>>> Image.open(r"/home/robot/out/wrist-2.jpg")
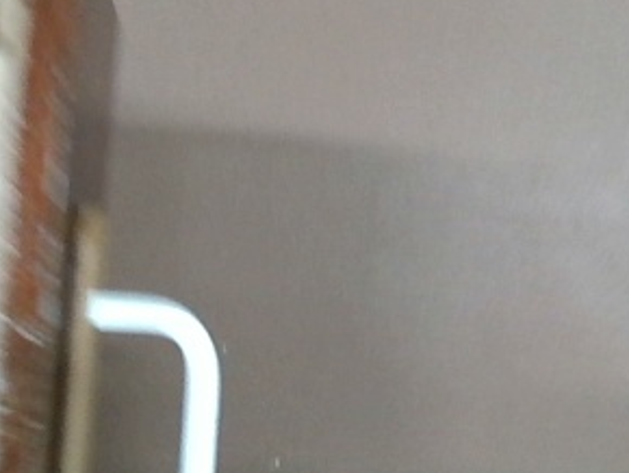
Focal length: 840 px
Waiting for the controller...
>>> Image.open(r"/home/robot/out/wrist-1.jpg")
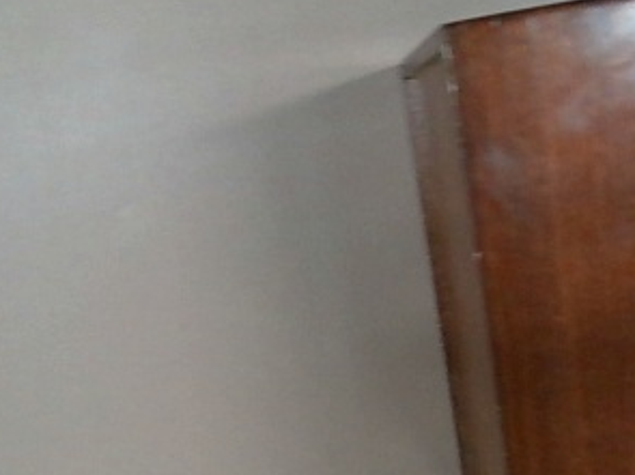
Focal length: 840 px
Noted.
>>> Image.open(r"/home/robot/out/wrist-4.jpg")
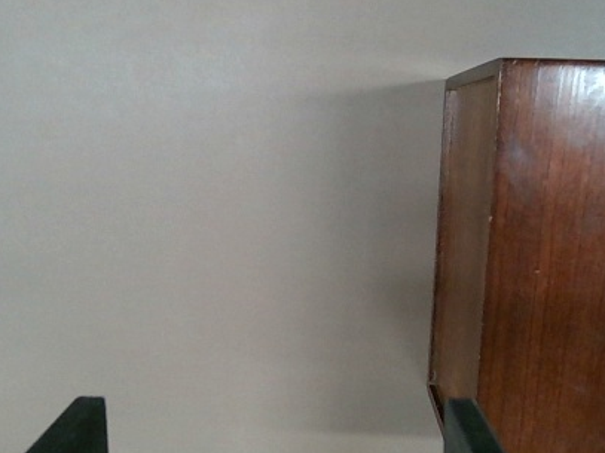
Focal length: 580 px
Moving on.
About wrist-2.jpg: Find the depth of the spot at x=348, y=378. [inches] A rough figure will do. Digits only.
14
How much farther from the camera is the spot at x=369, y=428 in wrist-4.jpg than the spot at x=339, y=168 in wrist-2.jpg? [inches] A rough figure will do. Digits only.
12
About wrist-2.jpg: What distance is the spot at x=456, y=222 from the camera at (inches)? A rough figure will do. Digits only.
14
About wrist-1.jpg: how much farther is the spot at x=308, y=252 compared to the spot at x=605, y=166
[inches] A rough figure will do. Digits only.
9
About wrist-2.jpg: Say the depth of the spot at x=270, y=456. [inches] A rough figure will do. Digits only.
14
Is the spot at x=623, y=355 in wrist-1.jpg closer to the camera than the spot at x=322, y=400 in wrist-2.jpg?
no
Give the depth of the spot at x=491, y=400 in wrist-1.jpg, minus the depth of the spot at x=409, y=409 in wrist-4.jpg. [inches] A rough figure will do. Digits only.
-9
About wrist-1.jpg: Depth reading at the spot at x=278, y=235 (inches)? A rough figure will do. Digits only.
25
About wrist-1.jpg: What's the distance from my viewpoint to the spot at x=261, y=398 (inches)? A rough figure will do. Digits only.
25
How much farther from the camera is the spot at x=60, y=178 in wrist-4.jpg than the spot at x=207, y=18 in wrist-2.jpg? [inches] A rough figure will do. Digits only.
11
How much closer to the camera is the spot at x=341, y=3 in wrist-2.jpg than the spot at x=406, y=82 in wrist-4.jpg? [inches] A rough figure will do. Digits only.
9
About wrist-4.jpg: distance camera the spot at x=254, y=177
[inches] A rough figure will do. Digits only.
25
